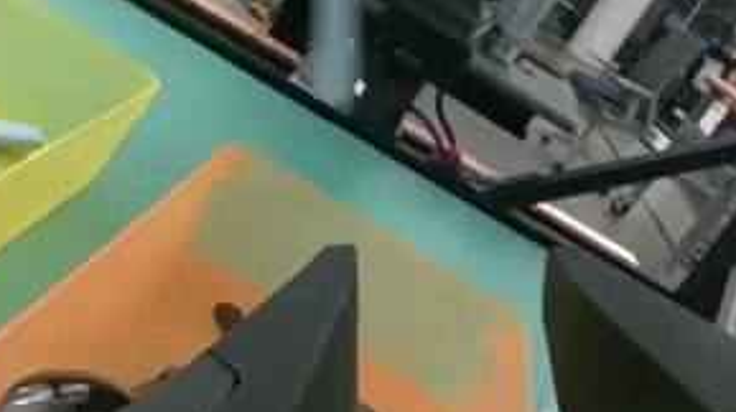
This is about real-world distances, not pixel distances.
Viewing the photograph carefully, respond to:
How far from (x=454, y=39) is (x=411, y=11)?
0.046 metres

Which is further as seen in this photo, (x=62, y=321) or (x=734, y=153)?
(x=734, y=153)

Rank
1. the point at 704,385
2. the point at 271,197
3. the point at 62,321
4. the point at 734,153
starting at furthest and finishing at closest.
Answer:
1. the point at 734,153
2. the point at 271,197
3. the point at 62,321
4. the point at 704,385

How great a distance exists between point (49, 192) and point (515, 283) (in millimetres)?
416

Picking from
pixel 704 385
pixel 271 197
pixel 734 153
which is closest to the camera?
pixel 704 385

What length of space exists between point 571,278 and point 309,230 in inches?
14.16

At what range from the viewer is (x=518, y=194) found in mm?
822

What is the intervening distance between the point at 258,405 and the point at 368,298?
0.397m

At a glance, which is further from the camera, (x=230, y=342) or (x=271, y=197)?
(x=271, y=197)

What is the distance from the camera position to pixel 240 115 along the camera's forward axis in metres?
0.691

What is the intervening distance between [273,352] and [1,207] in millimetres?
312

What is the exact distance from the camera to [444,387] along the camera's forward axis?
47.0 cm

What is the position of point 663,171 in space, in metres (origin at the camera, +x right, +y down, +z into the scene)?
(0.277, -0.033, 0.768)

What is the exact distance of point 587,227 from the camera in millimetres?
879

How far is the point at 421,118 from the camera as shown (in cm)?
83.4

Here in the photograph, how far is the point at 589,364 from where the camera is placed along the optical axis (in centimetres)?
9.0

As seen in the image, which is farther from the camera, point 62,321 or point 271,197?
point 271,197

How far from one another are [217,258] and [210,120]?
217 millimetres

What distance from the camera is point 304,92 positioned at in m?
0.804

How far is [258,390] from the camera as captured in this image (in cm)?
6.8

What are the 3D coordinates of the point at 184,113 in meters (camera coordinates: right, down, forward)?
(-0.141, -0.072, 0.634)

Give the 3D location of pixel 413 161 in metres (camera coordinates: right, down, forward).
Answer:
(0.046, -0.045, 0.817)

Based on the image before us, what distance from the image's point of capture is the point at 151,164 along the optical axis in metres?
0.540
